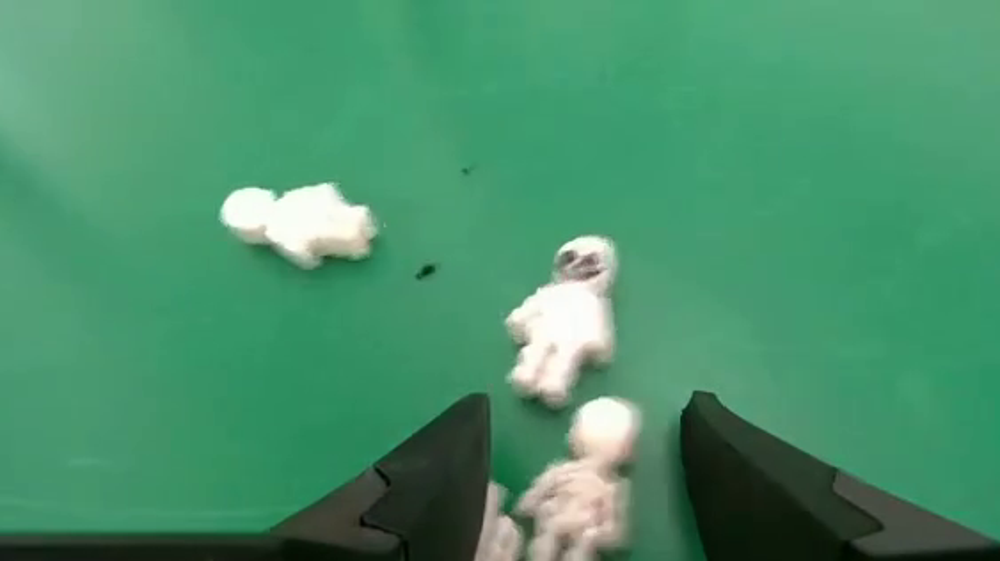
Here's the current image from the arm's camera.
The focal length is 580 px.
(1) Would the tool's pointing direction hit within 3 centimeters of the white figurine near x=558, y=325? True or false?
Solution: True.
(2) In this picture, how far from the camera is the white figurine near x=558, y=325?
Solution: 11.4 centimeters.
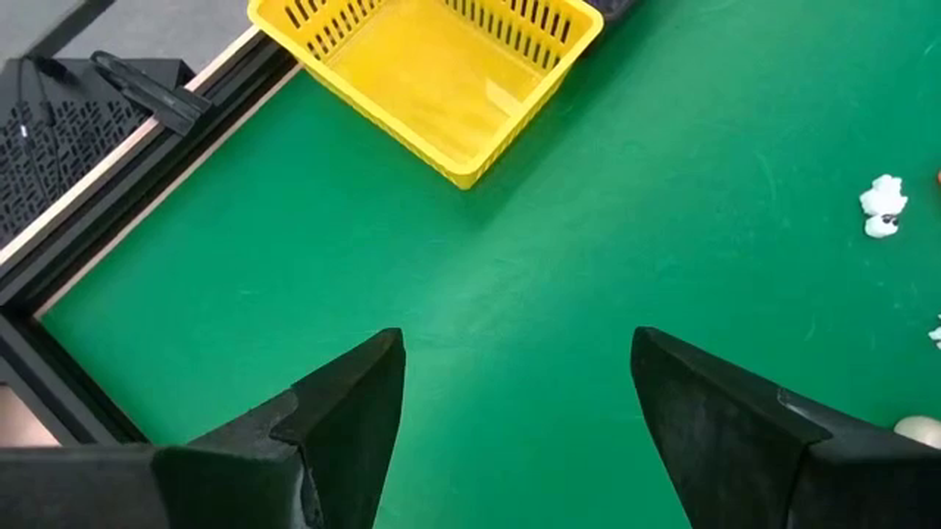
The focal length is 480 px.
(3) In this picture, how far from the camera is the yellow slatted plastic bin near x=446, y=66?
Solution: 28.1 centimeters.
